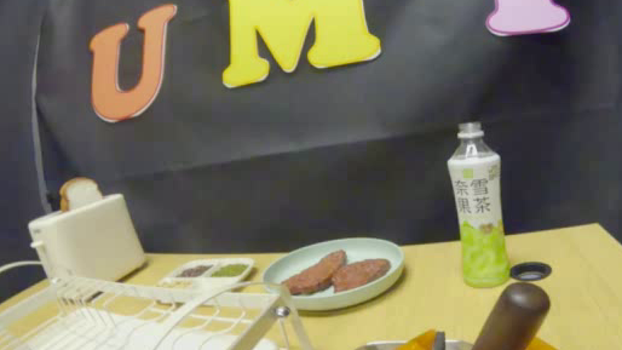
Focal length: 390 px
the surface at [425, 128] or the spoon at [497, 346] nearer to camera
spoon at [497, 346]
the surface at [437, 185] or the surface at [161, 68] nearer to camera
surface at [437, 185]
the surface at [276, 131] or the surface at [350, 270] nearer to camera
surface at [350, 270]
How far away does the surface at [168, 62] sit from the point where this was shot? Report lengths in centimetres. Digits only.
86.1
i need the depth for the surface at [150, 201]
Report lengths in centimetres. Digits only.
92.2
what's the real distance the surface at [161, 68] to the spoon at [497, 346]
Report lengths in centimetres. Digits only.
95.8
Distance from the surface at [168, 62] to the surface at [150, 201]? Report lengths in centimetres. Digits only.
37.1
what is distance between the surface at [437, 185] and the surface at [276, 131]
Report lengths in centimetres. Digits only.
34.4
